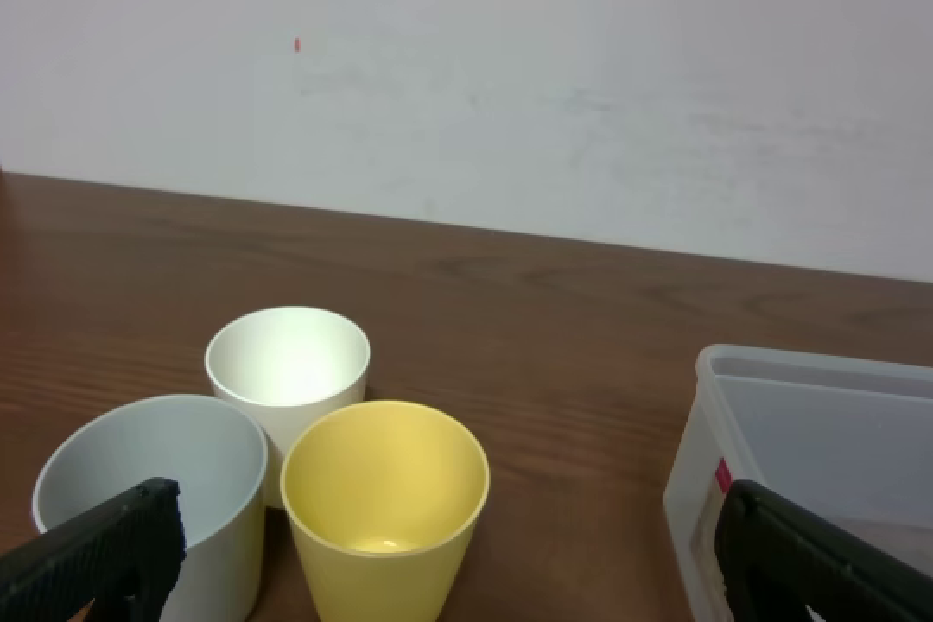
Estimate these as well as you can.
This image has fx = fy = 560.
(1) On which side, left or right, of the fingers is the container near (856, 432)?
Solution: right
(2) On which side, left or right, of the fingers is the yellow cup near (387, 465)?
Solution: left
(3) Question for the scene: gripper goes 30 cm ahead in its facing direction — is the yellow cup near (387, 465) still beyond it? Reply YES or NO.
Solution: NO
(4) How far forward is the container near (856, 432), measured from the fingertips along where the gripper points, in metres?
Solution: 0.168 m
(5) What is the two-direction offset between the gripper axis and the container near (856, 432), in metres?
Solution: right 0.221 m, down 0.116 m
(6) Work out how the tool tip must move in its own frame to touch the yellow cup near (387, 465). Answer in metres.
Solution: left 0.024 m, down 0.100 m, forward 0.125 m
